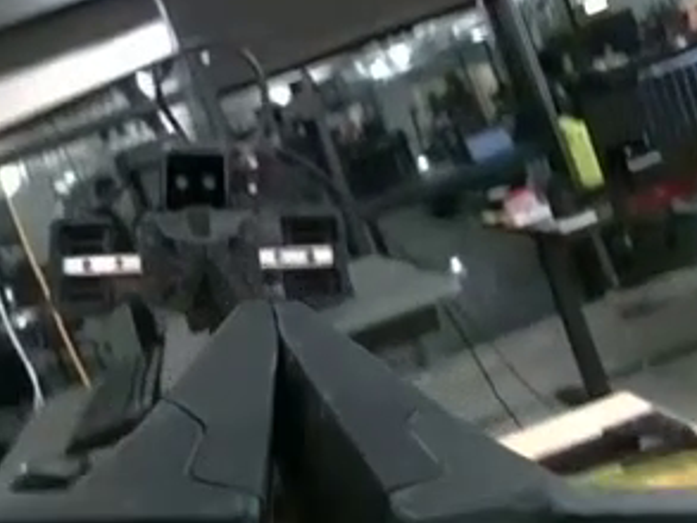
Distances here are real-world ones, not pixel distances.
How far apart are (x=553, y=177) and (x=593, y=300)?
3.976 ft

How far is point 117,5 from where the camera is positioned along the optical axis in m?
3.49

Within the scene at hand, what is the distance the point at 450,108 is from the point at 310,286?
134.16 inches

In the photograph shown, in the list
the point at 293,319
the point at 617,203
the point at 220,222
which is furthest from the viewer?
the point at 617,203

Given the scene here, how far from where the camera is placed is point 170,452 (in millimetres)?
64

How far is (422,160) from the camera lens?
380.4cm

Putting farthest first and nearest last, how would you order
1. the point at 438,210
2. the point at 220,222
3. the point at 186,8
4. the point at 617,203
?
the point at 438,210 > the point at 186,8 > the point at 617,203 > the point at 220,222

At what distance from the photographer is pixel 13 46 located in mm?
3427

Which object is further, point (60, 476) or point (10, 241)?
point (10, 241)

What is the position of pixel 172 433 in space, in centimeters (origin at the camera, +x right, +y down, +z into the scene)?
(-1.5, 1.5, 6.7)

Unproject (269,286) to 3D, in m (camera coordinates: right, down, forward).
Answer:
(-0.051, 0.015, 0.489)

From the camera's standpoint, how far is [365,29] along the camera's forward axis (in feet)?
12.02

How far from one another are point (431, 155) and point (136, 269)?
11.202ft

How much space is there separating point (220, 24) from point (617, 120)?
190.3cm

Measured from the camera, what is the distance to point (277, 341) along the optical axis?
0.09 metres

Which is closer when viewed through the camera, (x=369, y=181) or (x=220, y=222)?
(x=220, y=222)

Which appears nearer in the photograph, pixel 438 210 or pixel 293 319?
pixel 293 319

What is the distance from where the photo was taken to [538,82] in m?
3.79

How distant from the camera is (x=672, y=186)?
247.6 centimetres

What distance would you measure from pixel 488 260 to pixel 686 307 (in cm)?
86.7

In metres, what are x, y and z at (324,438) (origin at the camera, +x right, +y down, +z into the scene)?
(-0.003, 0.017, 0.077)

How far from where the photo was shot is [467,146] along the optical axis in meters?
3.83

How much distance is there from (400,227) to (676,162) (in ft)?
5.03
